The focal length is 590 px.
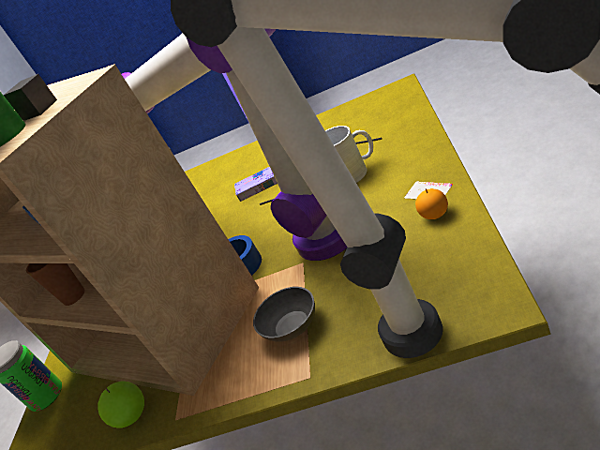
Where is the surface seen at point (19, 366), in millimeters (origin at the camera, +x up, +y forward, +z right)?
(-273, 1133, -544)

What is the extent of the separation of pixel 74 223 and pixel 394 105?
0.961m

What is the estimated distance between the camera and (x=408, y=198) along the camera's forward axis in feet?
4.013

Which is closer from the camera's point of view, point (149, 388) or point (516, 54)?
point (516, 54)

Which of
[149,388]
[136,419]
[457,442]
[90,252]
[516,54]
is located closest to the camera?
[516,54]

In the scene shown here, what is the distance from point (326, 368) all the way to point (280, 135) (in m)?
0.425

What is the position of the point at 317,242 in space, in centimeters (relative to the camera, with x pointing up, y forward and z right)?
(-3.4, 117.8, 3.4)

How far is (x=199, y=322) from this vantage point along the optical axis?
105.9cm

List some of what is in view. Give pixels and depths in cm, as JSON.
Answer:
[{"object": "jar", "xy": [24, 375], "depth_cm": 114.3}, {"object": "bowl", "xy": [285, 314], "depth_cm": 109.8}, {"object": "cup", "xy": [57, 281], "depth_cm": 105.5}, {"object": "block", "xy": [30, 97], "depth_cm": 86.5}]

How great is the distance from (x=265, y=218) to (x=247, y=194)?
135 millimetres

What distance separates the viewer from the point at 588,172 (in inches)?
86.88

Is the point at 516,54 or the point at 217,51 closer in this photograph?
the point at 516,54

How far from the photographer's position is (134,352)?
3.877 ft

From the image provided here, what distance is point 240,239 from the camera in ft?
4.206

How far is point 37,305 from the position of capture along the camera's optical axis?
1146 mm

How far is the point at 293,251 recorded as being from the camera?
124.9cm

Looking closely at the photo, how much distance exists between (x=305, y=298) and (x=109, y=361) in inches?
17.17

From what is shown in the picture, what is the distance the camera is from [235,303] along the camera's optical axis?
114.2cm
